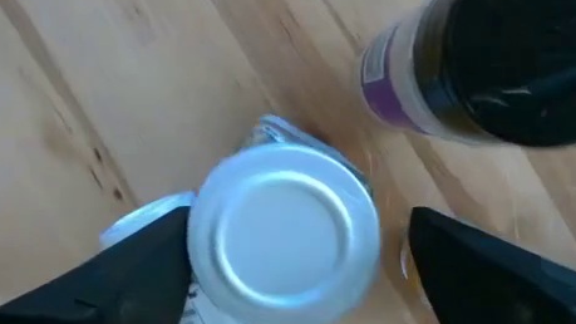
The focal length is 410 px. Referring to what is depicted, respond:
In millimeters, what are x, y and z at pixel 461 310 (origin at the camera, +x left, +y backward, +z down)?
(-35, -85, 31)

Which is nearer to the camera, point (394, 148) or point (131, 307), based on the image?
point (131, 307)

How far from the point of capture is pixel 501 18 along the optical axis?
0.083m

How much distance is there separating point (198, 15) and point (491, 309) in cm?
16.7

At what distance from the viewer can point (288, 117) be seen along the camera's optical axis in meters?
0.194

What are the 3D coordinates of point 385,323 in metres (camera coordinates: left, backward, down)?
(-0.049, -0.208, 0.081)

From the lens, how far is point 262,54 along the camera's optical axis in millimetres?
190

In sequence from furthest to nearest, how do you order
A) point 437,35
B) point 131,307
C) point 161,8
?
point 161,8 → point 437,35 → point 131,307

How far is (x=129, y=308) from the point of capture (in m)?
0.067

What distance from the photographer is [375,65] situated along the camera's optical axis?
146 mm

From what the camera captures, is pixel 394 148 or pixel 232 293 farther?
pixel 394 148

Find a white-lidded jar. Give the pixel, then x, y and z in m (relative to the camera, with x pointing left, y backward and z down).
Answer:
(285,239), at (0.001, -0.090, 0.017)

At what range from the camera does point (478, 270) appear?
0.079 m

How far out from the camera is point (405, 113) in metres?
0.128

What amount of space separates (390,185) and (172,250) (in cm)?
13.5

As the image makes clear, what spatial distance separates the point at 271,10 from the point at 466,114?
12.5cm

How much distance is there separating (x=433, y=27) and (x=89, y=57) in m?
0.163

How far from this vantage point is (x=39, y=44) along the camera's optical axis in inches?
7.44
